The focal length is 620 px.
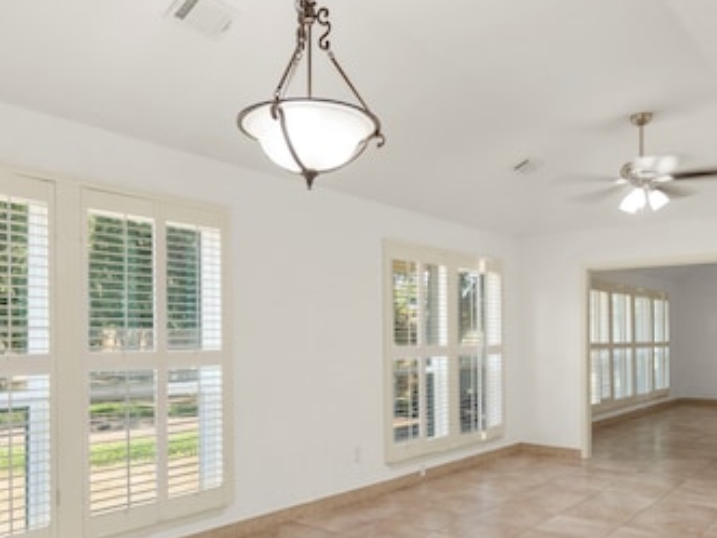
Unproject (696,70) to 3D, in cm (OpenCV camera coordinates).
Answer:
(185, -107, 354)

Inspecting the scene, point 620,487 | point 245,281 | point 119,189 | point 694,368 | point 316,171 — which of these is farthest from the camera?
point 694,368

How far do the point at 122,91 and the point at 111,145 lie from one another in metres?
0.47

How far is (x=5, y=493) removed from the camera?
3.05 metres

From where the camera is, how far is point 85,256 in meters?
3.49

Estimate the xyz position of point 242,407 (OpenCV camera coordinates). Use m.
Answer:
(-0.80, 0.96, 4.23)

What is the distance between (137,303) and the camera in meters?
3.68

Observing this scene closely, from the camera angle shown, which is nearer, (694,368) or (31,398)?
(31,398)

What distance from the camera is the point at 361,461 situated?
5.16m

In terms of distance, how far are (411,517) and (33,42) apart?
3.87 metres

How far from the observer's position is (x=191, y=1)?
279cm

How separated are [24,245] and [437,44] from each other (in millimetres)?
2359

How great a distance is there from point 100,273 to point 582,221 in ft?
16.1

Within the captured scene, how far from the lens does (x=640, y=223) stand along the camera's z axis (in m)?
6.53

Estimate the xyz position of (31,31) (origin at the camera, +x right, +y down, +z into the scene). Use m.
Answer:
(-1.44, -1.03, 2.85)

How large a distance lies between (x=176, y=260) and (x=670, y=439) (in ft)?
23.0

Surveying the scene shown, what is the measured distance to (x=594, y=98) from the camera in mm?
3886

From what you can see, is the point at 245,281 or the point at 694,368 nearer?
the point at 245,281

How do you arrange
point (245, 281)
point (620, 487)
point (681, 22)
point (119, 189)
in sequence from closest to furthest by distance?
point (681, 22) < point (119, 189) < point (245, 281) < point (620, 487)

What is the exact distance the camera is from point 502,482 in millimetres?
5690

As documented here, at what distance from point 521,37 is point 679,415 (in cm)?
917

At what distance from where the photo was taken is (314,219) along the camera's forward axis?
4960 mm

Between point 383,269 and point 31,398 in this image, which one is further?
point 383,269
